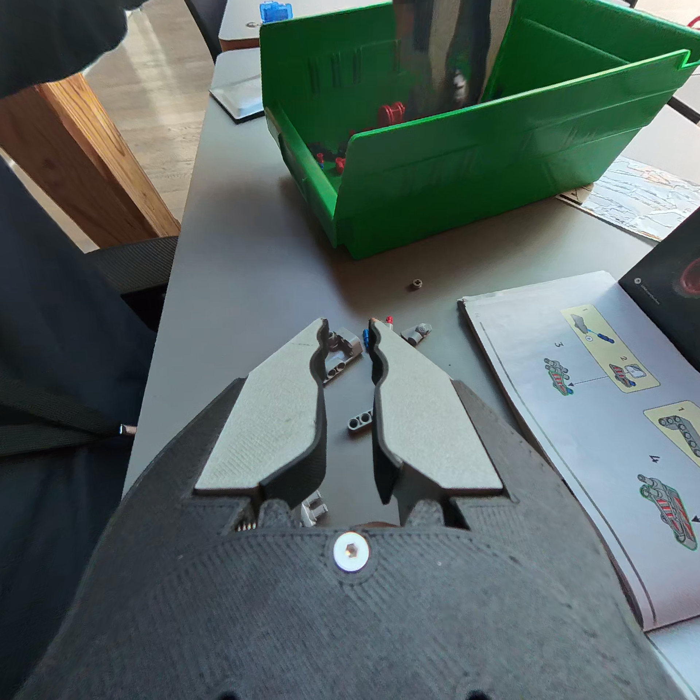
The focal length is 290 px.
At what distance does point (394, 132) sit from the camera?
16.4 centimetres

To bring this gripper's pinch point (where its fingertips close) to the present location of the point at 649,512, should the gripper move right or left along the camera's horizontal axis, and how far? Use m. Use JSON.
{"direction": "right", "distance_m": 0.145}

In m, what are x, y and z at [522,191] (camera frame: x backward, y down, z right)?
(-0.258, -0.139, 0.152)

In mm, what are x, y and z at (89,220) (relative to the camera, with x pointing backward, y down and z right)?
(-798, -351, -709)

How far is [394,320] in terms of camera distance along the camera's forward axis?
0.736ft

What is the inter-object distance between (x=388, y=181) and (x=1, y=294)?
0.808 feet

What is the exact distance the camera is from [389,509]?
0.532 feet

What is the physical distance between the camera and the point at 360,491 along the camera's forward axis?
0.167 metres

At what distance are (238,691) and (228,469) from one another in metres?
0.037

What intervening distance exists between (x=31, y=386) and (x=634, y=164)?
1.820 feet

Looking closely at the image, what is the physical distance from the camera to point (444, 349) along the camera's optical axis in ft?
0.690

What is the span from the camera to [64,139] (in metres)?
0.639

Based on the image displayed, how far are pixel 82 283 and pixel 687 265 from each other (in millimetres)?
431

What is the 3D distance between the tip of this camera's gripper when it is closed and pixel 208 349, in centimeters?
12.4

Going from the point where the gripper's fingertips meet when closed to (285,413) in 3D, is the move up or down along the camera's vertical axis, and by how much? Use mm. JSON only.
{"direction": "down", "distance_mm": 32}

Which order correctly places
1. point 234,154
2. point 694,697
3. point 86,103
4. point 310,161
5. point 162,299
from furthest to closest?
point 86,103 → point 162,299 → point 234,154 → point 310,161 → point 694,697

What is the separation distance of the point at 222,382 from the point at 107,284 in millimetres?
169

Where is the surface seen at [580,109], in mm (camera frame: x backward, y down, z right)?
(-201, -164, 158)

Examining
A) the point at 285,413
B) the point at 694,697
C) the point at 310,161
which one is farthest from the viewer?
the point at 310,161

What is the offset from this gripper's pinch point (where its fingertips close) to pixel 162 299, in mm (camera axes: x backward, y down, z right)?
(-231, -52, -245)

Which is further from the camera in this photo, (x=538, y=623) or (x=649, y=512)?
(x=649, y=512)

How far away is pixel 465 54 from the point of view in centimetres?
25.5

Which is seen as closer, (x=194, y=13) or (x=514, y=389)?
(x=514, y=389)

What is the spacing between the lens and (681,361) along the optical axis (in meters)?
0.194

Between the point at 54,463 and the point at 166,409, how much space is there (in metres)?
0.075

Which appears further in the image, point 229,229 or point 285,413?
point 229,229

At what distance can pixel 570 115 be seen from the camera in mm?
202
